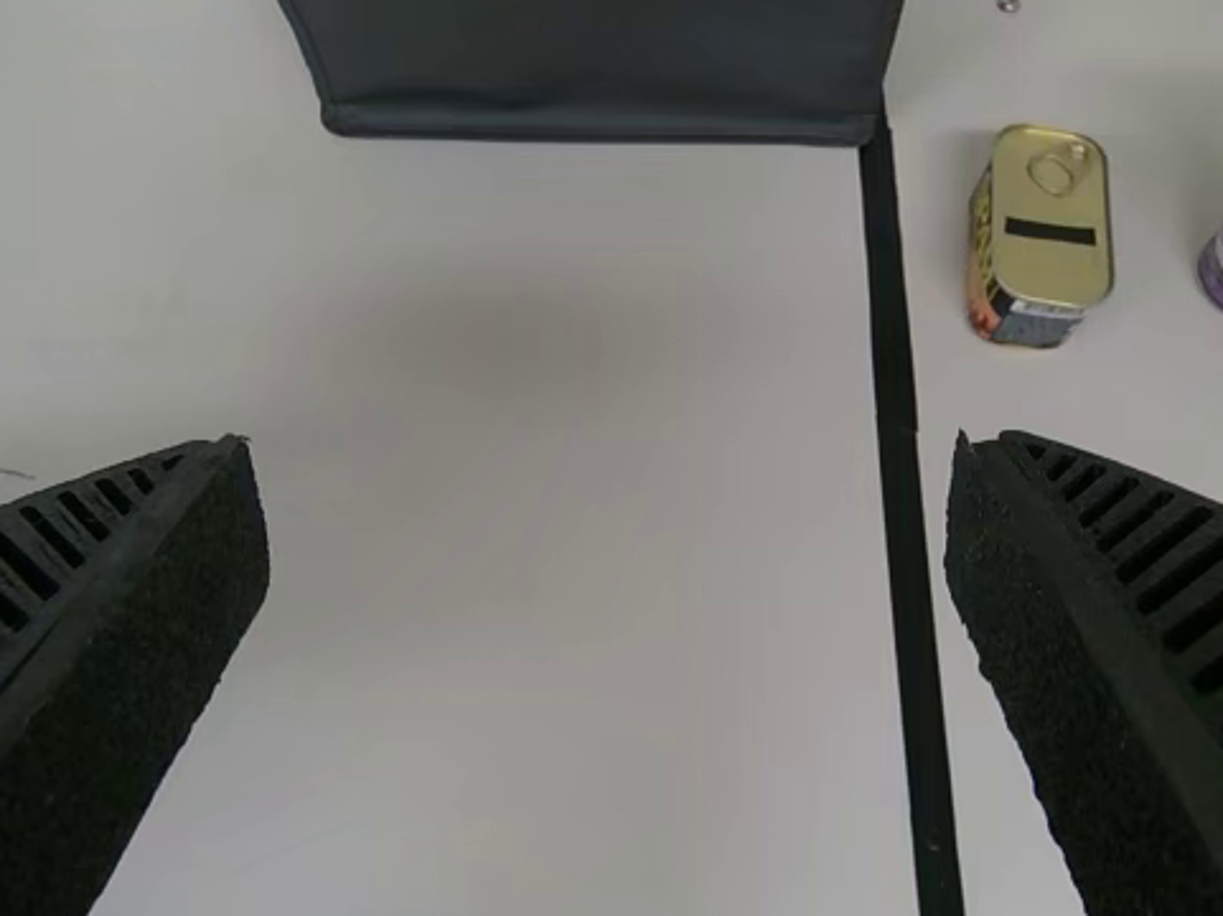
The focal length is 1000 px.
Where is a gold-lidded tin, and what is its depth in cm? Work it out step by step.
Position in the image: (1041, 207)
Edges: (1041, 128), (1041, 347)
Apparent span = 347 − 128 = 219 px
Real span ≈ 10.7 cm
Distance from the camera = focal length × real span / apparent span = 1000 × 10.7 / 219 = 48.9 cm
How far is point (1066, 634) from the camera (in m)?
0.084
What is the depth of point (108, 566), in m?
0.087
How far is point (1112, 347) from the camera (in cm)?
49.1
